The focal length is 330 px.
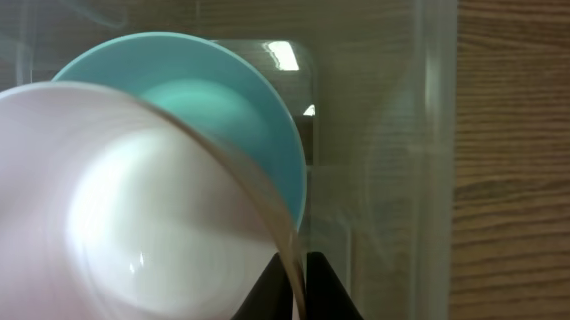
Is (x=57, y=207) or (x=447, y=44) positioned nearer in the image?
(x=57, y=207)

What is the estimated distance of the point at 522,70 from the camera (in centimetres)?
19.0

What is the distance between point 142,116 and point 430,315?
20.2 centimetres

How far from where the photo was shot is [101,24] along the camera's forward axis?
0.630ft

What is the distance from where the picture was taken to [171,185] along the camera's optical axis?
12.1 cm

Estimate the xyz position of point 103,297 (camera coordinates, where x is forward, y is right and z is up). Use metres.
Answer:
(0.122, -0.067, -0.051)

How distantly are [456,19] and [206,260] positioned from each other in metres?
0.19

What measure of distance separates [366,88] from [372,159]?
0.04 m

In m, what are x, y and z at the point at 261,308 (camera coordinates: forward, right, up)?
(0.063, -0.004, -0.029)

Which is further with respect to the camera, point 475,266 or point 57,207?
point 475,266

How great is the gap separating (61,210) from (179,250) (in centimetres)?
4.3

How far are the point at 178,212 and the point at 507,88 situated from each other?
198 mm

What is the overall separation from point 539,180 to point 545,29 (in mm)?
92

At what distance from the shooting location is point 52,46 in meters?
0.19

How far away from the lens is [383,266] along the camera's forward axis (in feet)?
0.66

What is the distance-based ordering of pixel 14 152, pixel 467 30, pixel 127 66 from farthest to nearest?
1. pixel 467 30
2. pixel 127 66
3. pixel 14 152

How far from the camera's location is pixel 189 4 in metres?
0.19

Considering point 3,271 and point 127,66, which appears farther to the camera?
point 127,66

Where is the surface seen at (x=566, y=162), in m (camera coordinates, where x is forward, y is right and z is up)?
(0.193, 0.174, -0.002)

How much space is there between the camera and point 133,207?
4.75 inches

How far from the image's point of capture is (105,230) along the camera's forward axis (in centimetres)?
12.0

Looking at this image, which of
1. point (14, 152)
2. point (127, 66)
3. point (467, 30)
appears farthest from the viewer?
point (467, 30)

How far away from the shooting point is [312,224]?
0.20m
